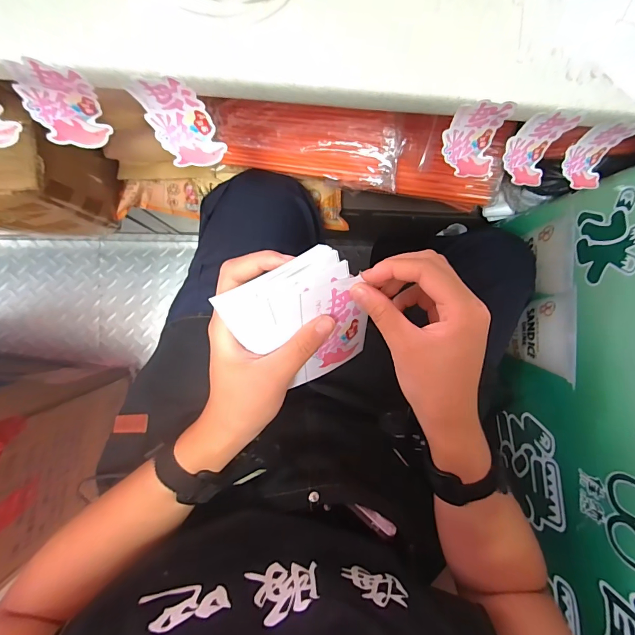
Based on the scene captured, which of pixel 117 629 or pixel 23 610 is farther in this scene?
pixel 23 610

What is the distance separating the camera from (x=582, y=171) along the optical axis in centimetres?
34.2

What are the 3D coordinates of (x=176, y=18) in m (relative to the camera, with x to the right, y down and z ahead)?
(-0.094, -0.204, 0.246)

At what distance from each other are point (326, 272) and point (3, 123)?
0.291 m

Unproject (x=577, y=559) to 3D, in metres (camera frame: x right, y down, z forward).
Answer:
(0.322, 0.297, 0.445)

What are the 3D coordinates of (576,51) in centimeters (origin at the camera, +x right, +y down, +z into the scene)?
(20.5, -20.9, 26.2)

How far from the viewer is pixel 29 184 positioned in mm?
388

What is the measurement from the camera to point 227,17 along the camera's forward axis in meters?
0.249

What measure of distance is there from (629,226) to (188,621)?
518 millimetres

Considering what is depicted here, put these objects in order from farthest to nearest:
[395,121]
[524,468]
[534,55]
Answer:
[524,468], [395,121], [534,55]

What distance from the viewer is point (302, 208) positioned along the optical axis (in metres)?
0.503

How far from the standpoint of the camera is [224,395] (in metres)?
0.267

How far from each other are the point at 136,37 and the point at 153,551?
36.8cm

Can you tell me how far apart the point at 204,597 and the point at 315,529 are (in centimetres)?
11.2

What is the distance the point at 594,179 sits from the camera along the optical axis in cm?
34.4

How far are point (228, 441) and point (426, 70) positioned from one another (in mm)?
308

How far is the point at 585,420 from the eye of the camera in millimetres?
429

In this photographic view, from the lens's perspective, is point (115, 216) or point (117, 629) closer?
point (117, 629)

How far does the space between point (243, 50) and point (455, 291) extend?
223 mm

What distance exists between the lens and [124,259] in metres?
1.009

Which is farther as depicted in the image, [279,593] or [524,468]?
[524,468]

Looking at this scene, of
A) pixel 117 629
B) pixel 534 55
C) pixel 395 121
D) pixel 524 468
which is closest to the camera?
pixel 117 629

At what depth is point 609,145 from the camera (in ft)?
1.057
